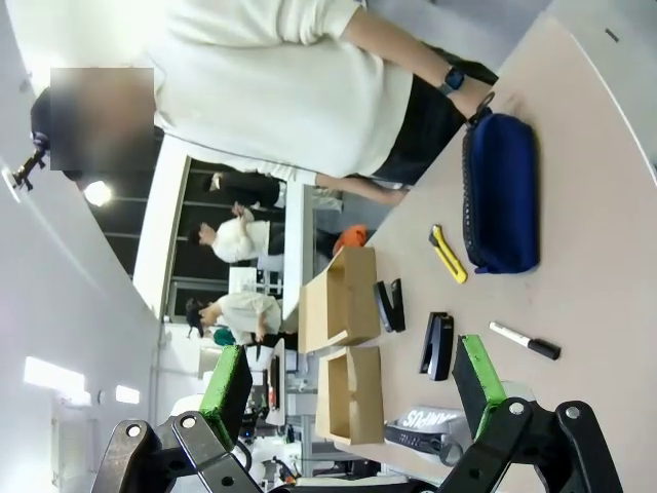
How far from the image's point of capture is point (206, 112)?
2.380 feet

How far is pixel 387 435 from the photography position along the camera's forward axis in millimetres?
621

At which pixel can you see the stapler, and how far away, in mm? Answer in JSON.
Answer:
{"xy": [436, 346], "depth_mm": 604}

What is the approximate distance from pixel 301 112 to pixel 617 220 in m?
0.60

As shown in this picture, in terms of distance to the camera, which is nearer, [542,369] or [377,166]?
[542,369]

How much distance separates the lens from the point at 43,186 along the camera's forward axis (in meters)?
2.09

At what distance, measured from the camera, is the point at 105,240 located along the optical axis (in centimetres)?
344.7

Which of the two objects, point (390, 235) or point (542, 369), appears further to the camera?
point (390, 235)

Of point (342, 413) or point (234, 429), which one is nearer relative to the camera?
point (234, 429)

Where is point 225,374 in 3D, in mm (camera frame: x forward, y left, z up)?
(118, 34, -39)

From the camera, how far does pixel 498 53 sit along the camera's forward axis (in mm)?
1521

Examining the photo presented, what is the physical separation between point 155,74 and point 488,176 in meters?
0.67

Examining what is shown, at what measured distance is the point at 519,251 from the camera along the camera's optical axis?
42.6 centimetres

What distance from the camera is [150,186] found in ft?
17.43

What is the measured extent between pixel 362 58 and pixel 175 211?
17.856 ft

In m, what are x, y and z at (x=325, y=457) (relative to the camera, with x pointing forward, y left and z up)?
(2.412, 0.015, -1.431)

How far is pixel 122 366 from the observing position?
3925 mm

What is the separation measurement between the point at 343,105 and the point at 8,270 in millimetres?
2262
